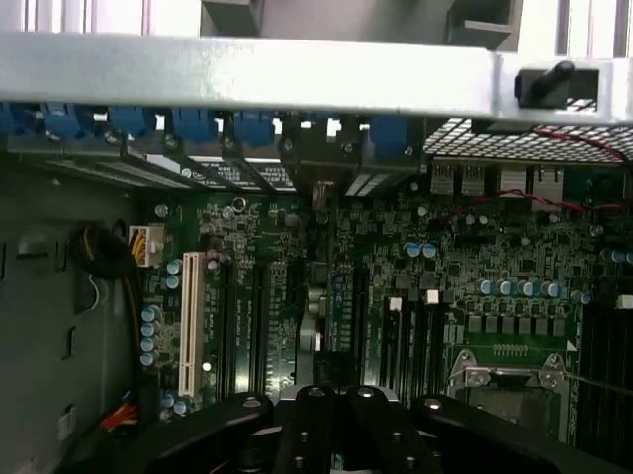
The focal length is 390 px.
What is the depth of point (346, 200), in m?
0.241
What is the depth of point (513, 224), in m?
0.240
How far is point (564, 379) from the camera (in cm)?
23.9
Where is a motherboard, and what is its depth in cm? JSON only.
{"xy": [442, 293], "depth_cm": 22.4}
